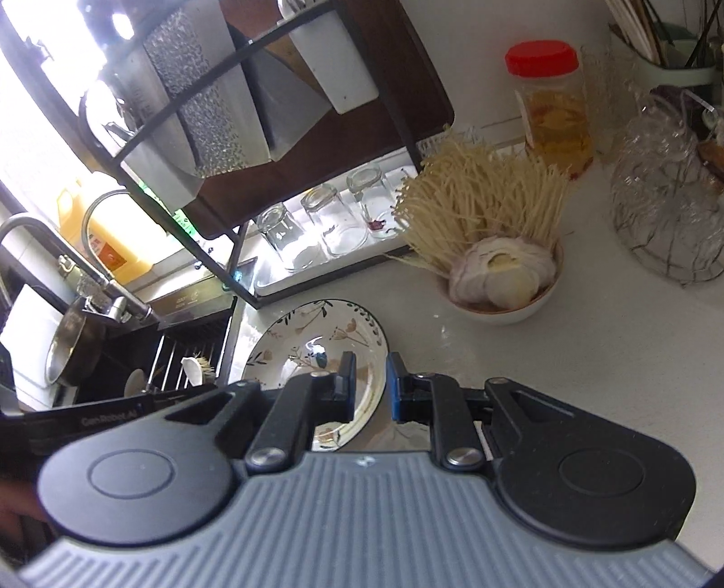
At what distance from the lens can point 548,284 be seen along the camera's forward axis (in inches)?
9.24

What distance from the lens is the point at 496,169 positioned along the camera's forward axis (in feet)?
0.901

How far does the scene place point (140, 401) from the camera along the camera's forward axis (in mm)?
155

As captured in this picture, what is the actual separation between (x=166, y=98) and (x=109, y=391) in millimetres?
928

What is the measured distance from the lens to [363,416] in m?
0.292

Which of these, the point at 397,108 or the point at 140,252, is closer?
the point at 397,108

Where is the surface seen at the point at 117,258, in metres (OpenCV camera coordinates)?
(-0.574, -0.043, 0.612)

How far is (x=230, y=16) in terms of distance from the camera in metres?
0.213

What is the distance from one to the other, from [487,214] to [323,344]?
22.8 centimetres

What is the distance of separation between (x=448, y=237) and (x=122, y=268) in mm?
738

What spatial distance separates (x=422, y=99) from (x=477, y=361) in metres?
0.290

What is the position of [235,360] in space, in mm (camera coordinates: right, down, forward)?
(-182, 116, 430)

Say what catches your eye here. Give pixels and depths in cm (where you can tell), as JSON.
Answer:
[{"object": "red-lidded jar", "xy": [551, 104], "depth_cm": 31.4}, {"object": "glass holder", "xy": [669, 190]}]

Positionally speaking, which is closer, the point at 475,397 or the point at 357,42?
the point at 475,397

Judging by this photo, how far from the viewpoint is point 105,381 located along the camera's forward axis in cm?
73.4

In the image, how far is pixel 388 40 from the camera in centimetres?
29.8

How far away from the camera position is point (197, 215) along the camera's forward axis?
43.9 cm

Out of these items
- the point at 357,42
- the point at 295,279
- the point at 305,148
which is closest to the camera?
the point at 357,42
